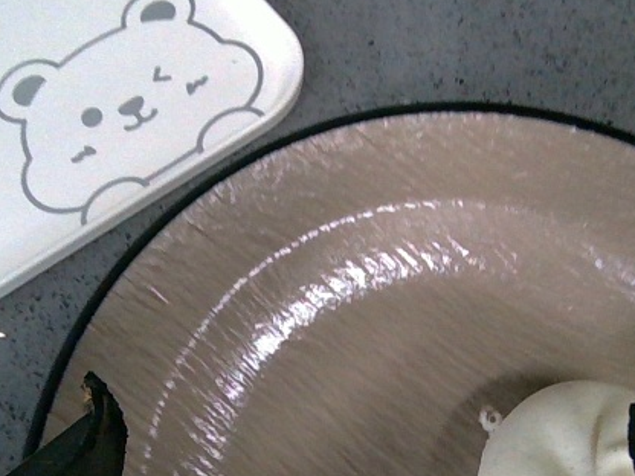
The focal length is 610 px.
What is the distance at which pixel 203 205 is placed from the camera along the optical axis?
0.18 metres

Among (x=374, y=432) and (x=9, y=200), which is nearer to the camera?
(x=374, y=432)

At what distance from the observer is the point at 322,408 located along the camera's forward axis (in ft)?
0.58

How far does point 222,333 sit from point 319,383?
0.108 feet

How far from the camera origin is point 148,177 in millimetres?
251

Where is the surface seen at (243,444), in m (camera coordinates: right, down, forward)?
(-0.022, 0.060, 0.173)

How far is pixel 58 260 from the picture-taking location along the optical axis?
23.2 centimetres

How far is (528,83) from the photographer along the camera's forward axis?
9.87 inches

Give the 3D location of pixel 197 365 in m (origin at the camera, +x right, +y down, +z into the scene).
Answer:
(-0.035, 0.037, 0.175)

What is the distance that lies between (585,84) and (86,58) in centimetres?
21.9

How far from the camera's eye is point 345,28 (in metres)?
0.28

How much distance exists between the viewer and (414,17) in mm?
274

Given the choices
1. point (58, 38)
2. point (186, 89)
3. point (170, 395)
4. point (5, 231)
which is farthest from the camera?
point (58, 38)

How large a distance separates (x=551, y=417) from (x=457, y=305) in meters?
0.05

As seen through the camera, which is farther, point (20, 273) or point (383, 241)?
point (20, 273)

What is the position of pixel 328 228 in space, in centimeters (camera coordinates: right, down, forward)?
(0.3, -0.3, 18.8)

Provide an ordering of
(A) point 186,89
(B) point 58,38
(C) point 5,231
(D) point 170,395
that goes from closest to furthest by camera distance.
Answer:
(D) point 170,395
(C) point 5,231
(A) point 186,89
(B) point 58,38

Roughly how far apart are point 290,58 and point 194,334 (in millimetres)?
132

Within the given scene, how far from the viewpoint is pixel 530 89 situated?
25.0cm

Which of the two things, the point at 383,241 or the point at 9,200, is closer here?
the point at 383,241

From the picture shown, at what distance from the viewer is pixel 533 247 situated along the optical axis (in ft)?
0.60

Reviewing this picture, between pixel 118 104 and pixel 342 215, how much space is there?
0.14m
